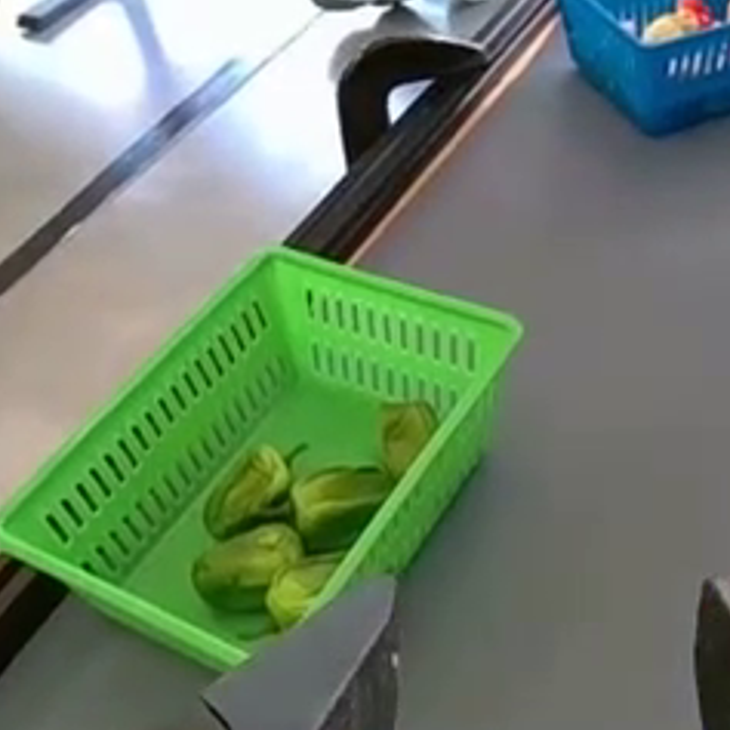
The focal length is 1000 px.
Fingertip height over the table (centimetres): 19.6
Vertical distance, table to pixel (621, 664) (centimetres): 0.0
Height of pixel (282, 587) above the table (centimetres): 2.3
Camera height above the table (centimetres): 29.1
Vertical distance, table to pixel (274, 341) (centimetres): 2.5
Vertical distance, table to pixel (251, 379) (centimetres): 2.1
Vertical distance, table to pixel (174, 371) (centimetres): 4.9
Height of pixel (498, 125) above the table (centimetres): 0.0
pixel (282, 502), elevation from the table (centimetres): 2.1
